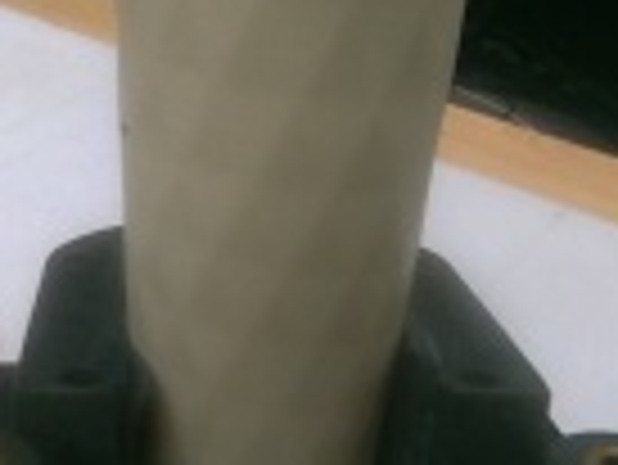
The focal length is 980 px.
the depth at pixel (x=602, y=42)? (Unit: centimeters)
186.8 centimeters
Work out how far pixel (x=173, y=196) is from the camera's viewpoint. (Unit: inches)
2.8 inches
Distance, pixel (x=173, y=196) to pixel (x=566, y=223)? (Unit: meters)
0.384 meters
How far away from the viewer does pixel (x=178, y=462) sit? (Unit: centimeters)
8.3 centimeters
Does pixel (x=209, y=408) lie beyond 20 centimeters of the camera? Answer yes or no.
no
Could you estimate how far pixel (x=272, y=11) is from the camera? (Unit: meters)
0.062 meters
